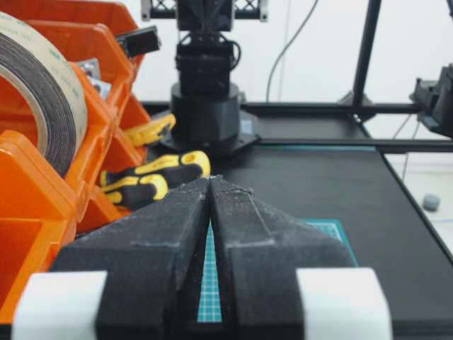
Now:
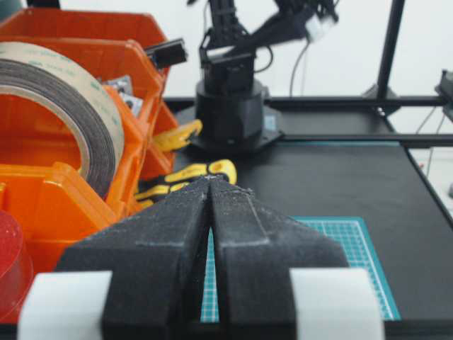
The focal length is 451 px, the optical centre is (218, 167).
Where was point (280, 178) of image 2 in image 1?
[256, 181]
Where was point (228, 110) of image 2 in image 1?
[203, 112]
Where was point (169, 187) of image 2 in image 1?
[139, 178]
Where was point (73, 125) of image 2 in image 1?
[28, 94]
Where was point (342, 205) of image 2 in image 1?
[319, 208]
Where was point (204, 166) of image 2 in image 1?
[176, 157]
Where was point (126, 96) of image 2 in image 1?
[93, 80]
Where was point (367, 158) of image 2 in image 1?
[343, 162]
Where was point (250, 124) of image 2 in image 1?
[226, 126]
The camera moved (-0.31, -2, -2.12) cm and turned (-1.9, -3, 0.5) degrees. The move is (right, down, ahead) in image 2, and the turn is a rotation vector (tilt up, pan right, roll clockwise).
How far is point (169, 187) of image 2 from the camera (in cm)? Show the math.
Match in image 1: (139, 178)
Lens distortion: small
Without the rotation = (139, 178) rotated by (1.9, 3, -0.5) degrees = (163, 164)
Disparity in y = 164 - 187 = -23 px
Pixels from centre = 164 - 167 = -3 px
Depth = (focal length × move down - pixels from centre × move ahead) / disparity = (451 × (-2) - (-3) × (-2.12)) / (-23) = (-902 - 6.36) / (-23) = -908.36 / (-23) = 39.5 cm
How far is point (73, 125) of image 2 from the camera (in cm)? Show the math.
Match in image 1: (28, 94)
Lens distortion: small
Without the rotation = (28, 94) rotated by (1.9, 3, -0.5) degrees = (54, 82)
Disparity in y = 82 - 125 = -43 px
Pixels from centre = 82 - 167 = -85 px
Depth = (focal length × move down - pixels from centre × move ahead) / disparity = (451 × (-2) - (-85) × (-2.12)) / (-43) = (-902 - 180.2) / (-43) = -1082.2 / (-43) = 25.2 cm
